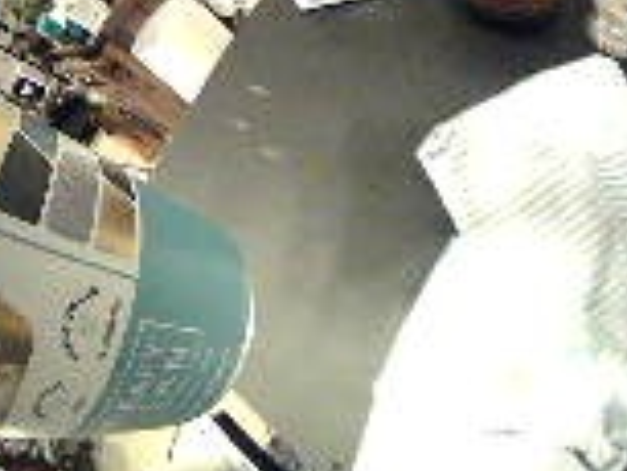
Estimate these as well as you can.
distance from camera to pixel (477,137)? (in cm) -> 30.6
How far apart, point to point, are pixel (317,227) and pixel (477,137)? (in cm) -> 20.5
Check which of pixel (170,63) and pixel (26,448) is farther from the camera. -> pixel (26,448)
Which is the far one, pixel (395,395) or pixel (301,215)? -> pixel (301,215)
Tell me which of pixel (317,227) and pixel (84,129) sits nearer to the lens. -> pixel (317,227)
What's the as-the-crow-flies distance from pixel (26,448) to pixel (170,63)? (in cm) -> 294.8
